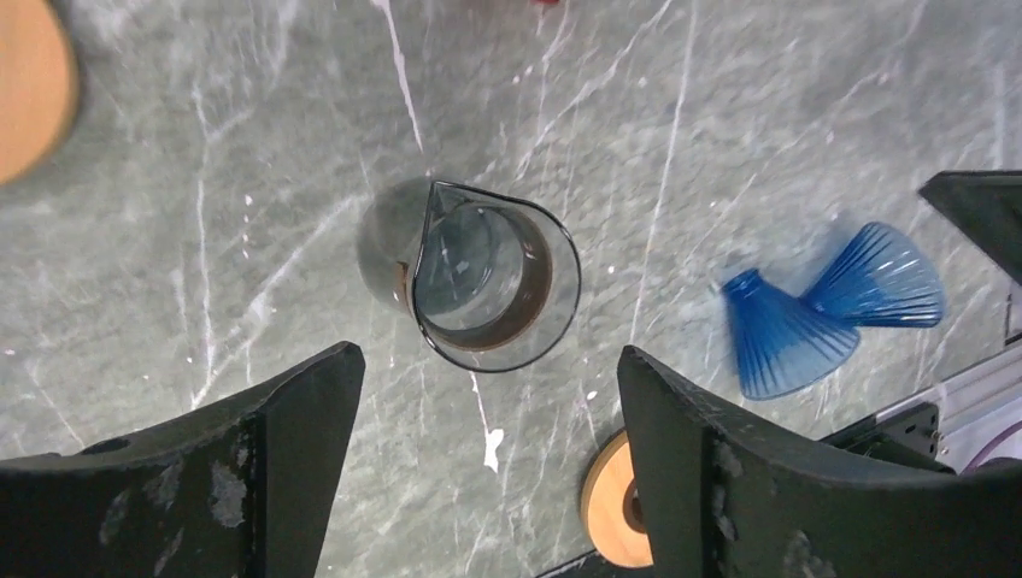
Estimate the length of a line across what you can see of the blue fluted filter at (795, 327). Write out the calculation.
Real span ≈ 7.7 cm
Endpoints: (733, 339), (838, 319)
Span in pixels = sqrt((838 - 733)^2 + (339 - 319)^2) = 107 px
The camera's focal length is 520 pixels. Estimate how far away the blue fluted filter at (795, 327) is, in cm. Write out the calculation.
Depth = focal length * real span / span in pixels = 520 * 7.7 / 107 = 37.4 cm
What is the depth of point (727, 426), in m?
0.086
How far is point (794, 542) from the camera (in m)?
0.058
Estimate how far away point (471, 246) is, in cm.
33.6
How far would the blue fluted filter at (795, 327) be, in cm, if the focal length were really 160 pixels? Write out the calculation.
Depth = focal length * real span / span in pixels = 160 * 7.7 / 107 = 11.5 cm
